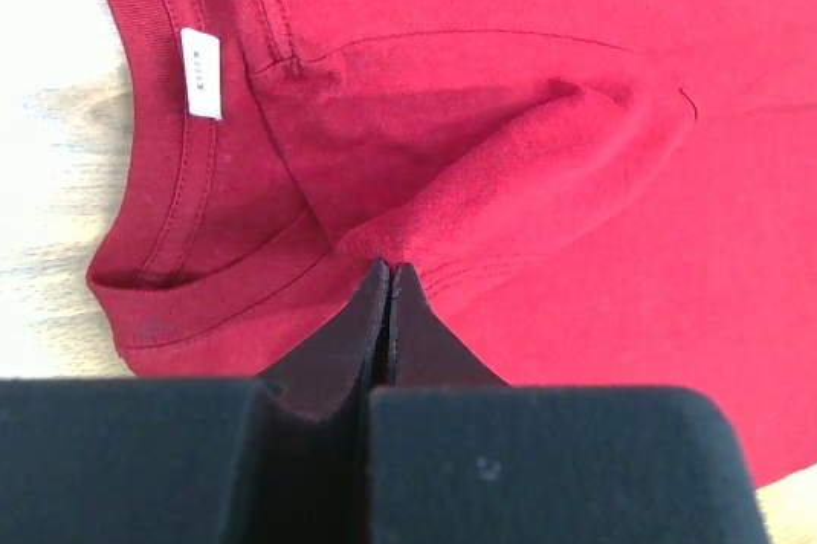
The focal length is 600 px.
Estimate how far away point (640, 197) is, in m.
0.30
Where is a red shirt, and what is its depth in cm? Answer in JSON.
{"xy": [574, 69], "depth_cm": 26.4}
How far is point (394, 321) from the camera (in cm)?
10.3
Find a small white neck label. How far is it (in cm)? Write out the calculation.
Pixel: (202, 48)
Opposite edges: (199, 32), (204, 117)
Apparent size = sqrt((204 - 199)^2 + (117 - 32)^2) = 85 px
Physical size ≈ 2.8 cm
Depth = focal length * physical size / apparent size = 600 * 2.8 / 85 = 19.8 cm
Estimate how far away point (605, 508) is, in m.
0.03
